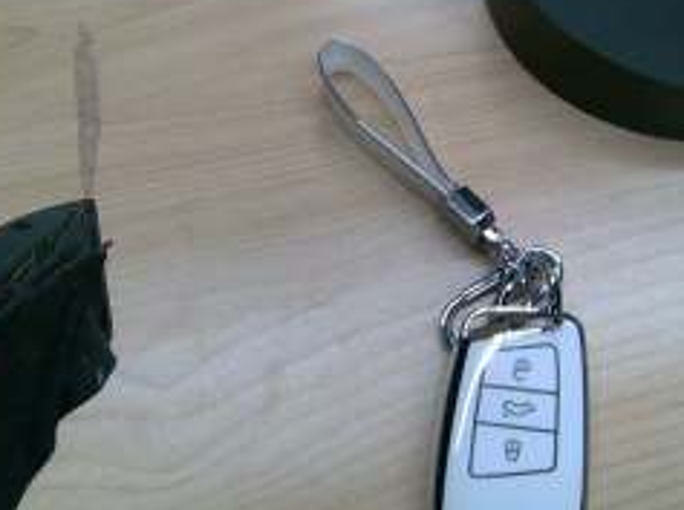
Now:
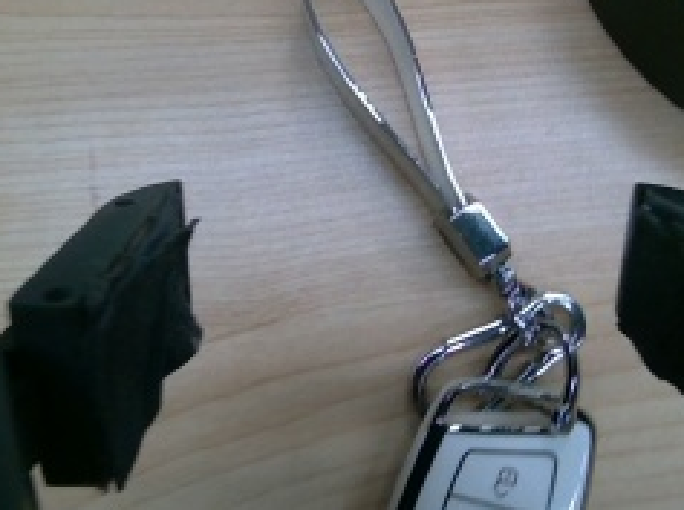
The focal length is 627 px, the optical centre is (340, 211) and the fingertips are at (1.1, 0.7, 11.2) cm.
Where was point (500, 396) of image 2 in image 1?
[507, 318]
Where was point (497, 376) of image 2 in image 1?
[503, 305]
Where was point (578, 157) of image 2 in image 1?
[534, 160]
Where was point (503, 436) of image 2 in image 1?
[512, 336]
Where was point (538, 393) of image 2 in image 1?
[534, 309]
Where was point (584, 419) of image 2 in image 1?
[571, 318]
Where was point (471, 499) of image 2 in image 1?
[498, 386]
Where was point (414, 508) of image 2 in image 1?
[456, 404]
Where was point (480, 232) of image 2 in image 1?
[470, 203]
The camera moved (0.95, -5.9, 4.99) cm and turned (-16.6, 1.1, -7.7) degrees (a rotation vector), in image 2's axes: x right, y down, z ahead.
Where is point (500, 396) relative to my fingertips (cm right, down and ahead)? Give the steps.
Match in image 1: (507, 318)
Lens distortion: small
With the camera's turn undone = (507, 318) rotated by (16.6, -1.1, 7.7) degrees = (489, 156)
Disparity in y = 156 - 396 = -240 px
Pixels from centre = 156 - 211 = -55 px
Depth = (focal length · move down - pixels from centre · move ahead) / disparity = (627 · (-5.9) - (-55) · 4.99) / (-240) = (-3699.3 - (-274.45)) / (-240) = -3424.85 / (-240) = 14.3 cm
Right of the camera = (x - centre x) · depth / focal length = (500 - 340) · 14.3 / 627 = 3.6 cm
Down from the camera = (y - centre y) · depth / focal length = (396 - 211) · 14.3 / 627 = 4.2 cm
Offset = (right, down, depth) - fingertips = (3.6, 4.2, 14.3) - (1.1, 0.7, 11.2) = (2.5, 3.5, 3.1) cm
Would closing now pinch that exact spot? no
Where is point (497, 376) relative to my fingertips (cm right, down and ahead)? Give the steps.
Match in image 1: (503, 305)
Lens distortion: small
With the camera's turn undone = (503, 305) rotated by (16.6, -1.1, 7.7) degrees = (488, 143)
Disparity in y = 143 - 376 = -233 px
Pixels from centre = 143 - 211 = -68 px
Depth = (focal length · move down - pixels from centre · move ahead) / disparity = (627 · (-5.9) - (-68) · 4.99) / (-233) = (-3699.3 - (-339.32)) / (-233) = -3359.98 / (-233) = 14.4 cm
Right of the camera = (x - centre x) · depth / focal length = (497 - 340) · 14.4 / 627 = 3.6 cm
Down from the camera = (y - centre y) · depth / focal length = (376 - 211) · 14.4 / 627 = 3.8 cm
Offset = (right, down, depth) - fingertips = (3.6, 3.8, 14.4) - (1.1, 0.7, 11.2) = (2.5, 3.1, 3.2) cm
Would closing now pinch that exact spot? no
